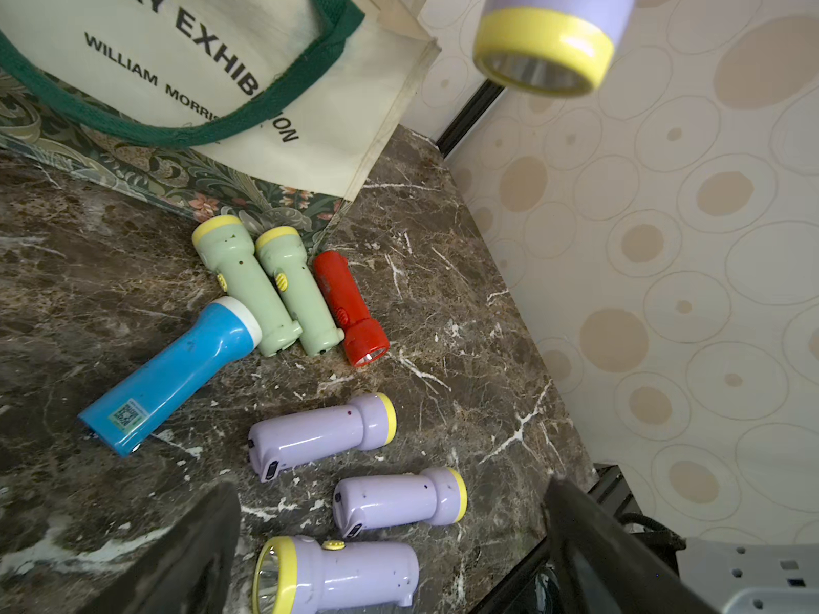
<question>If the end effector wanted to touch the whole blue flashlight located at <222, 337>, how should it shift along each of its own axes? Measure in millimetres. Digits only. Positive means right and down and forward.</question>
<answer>(-125, 47, 157)</answer>
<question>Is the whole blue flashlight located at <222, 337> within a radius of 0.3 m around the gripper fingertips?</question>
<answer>yes</answer>
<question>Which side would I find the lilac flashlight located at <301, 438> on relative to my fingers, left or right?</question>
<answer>left</answer>
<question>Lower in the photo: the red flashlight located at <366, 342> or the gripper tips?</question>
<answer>the gripper tips</answer>
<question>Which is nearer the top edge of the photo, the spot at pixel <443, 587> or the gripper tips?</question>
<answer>the gripper tips</answer>
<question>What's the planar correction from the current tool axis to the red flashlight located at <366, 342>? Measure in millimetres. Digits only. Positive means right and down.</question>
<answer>(-24, 94)</answer>
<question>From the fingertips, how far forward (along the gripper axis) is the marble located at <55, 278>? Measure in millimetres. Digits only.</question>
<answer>167</answer>
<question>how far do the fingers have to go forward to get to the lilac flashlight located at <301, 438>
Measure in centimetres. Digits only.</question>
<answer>13.0</answer>
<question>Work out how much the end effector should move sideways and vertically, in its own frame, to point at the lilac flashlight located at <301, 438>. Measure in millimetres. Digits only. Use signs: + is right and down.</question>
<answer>(-68, 114)</answer>
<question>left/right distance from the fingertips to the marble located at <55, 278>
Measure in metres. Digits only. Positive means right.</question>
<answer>-0.241</answer>
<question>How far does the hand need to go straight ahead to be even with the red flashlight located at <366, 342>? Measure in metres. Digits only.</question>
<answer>0.226</answer>
